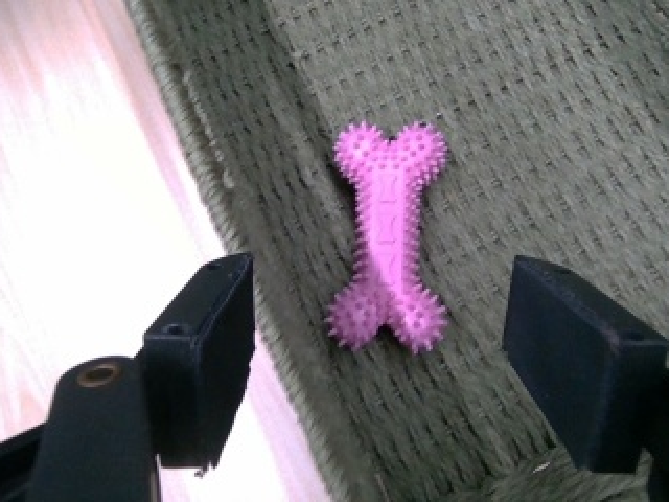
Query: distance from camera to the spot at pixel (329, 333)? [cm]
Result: 22.2 centimetres.
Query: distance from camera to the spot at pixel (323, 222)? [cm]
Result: 25.6 centimetres.
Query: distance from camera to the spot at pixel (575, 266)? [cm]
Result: 24.0 centimetres.
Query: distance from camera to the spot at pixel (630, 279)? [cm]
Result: 23.6 centimetres.
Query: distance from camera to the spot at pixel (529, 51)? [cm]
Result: 26.7 centimetres.
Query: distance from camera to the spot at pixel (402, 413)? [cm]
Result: 23.4 centimetres.
